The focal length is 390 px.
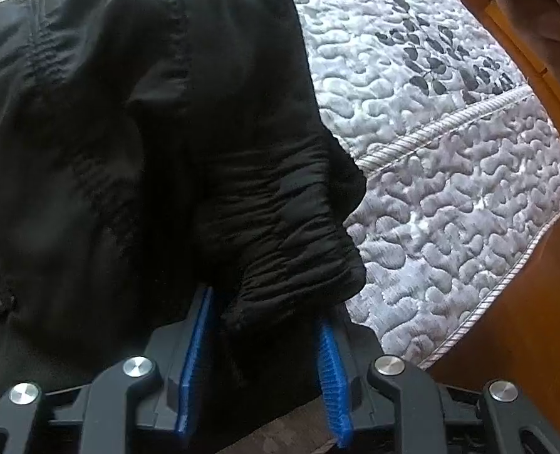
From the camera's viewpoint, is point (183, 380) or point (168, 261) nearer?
point (183, 380)

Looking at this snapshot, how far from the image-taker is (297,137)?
4.61 inches

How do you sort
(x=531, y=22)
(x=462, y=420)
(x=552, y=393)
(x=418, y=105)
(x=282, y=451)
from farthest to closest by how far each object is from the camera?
(x=552, y=393), (x=418, y=105), (x=282, y=451), (x=531, y=22), (x=462, y=420)

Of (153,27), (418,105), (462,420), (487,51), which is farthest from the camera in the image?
(487,51)

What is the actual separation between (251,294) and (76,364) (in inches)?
3.37

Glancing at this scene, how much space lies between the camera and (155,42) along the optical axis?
107 millimetres

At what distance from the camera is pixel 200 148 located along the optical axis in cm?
11.5

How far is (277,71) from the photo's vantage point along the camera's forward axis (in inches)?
4.56

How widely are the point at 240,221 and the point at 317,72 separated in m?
0.233

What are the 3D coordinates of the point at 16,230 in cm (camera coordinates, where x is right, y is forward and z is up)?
(-10.3, 12.6, -0.3)

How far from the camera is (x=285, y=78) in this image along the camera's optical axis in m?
0.117

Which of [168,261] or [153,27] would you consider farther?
[168,261]

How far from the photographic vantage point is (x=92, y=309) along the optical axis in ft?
0.440

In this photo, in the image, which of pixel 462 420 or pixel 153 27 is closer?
pixel 462 420

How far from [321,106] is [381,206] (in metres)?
0.091

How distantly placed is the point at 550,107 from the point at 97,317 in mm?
1714

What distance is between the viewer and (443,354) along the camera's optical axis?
262 mm

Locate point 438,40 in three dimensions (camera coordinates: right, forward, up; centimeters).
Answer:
(18.7, 38.0, 21.2)

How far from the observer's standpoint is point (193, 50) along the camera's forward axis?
107mm

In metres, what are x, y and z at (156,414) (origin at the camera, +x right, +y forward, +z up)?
(-0.024, 0.069, -0.039)

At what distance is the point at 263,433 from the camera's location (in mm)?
203

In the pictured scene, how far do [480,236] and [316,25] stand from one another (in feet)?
0.805

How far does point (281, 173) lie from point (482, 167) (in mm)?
302
